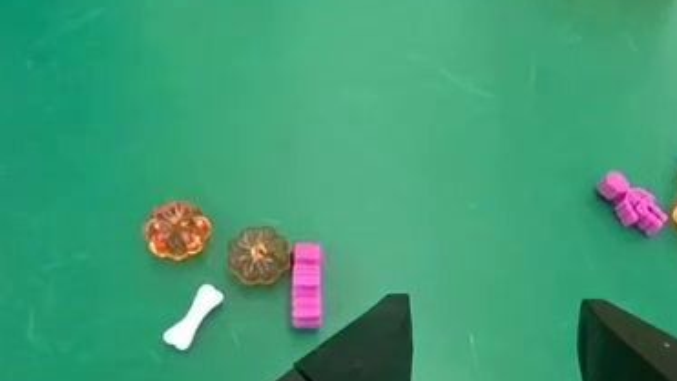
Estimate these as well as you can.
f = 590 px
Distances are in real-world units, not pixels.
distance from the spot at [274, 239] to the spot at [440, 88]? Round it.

Just about 12 cm.

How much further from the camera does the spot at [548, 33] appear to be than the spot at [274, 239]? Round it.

About 9 cm.

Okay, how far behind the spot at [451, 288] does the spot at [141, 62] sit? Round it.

Something like 6 cm.

